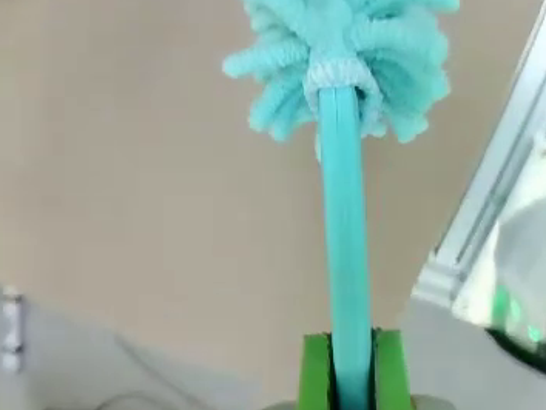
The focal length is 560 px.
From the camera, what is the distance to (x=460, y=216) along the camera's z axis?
1.991ft

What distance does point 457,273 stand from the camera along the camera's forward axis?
634mm

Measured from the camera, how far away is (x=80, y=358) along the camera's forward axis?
1770 millimetres

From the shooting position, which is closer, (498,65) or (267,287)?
(498,65)

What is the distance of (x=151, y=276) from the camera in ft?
1.730

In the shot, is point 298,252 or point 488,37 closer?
point 488,37

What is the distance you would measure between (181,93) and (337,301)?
35.7 centimetres

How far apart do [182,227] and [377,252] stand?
0.175 meters

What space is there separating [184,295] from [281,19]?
428 mm

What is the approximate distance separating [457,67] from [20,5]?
0.378m

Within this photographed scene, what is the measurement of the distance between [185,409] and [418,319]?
32.70 inches

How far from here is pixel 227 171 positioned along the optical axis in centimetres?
47.5

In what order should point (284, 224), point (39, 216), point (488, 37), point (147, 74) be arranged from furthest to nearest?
point (39, 216), point (284, 224), point (147, 74), point (488, 37)

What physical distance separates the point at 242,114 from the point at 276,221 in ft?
0.319

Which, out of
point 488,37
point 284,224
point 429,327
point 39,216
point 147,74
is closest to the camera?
point 488,37

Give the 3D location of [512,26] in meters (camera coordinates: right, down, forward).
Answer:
(0.185, -0.140, 0.395)

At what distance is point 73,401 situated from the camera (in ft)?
6.096

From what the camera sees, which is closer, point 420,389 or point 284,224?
point 284,224

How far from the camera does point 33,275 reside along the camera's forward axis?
0.550 metres

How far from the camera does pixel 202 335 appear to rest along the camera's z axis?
1.793 feet

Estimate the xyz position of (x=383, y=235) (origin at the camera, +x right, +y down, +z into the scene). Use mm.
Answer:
(95, 26, 477)

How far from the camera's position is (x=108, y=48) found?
0.449 meters

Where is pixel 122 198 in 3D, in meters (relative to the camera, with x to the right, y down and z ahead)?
(-0.137, -0.006, 0.499)
